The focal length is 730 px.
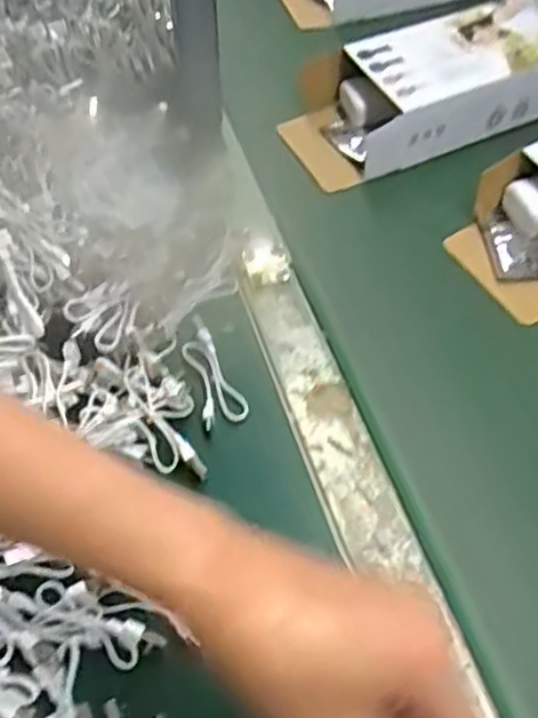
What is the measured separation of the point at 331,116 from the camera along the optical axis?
24.49 inches

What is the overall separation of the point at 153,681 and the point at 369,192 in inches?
15.33

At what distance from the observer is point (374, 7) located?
2.314 feet

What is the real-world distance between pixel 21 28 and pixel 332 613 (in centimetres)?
50.2

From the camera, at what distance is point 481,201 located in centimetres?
53.6

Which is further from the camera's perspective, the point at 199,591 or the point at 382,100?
the point at 382,100

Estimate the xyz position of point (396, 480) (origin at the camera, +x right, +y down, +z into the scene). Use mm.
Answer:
(74, 71, 421)

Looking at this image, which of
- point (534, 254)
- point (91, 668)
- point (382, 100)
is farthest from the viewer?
point (382, 100)

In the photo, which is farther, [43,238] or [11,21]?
[11,21]

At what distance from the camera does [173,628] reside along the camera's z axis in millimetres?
356

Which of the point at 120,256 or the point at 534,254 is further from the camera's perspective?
the point at 534,254

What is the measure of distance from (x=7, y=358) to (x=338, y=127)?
34.4 centimetres

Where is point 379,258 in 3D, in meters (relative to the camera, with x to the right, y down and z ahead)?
(0.086, -0.078, 0.565)

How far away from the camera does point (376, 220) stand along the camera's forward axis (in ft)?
1.87

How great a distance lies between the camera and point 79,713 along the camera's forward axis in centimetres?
33.8

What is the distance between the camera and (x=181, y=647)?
35.3 centimetres

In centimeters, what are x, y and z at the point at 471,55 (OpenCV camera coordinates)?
(15.9, -23.9, 57.4)

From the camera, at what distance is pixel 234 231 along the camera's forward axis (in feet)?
1.69

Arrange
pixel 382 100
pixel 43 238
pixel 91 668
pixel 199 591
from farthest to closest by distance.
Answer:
pixel 382 100 → pixel 43 238 → pixel 91 668 → pixel 199 591

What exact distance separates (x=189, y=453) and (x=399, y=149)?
307 mm

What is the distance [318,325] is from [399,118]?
182 mm

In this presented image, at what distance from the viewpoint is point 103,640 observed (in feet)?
1.16

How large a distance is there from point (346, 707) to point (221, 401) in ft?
0.72
